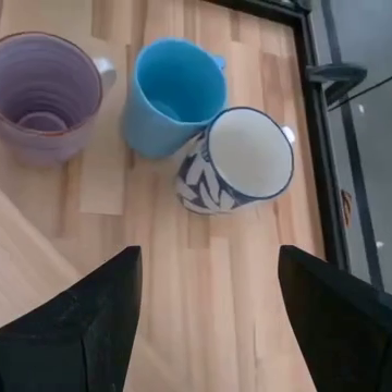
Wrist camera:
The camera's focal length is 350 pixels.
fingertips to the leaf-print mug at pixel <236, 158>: 8 inches.
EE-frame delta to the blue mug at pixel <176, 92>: Left by 1 inch, up by 1 inch and forward by 12 inches.
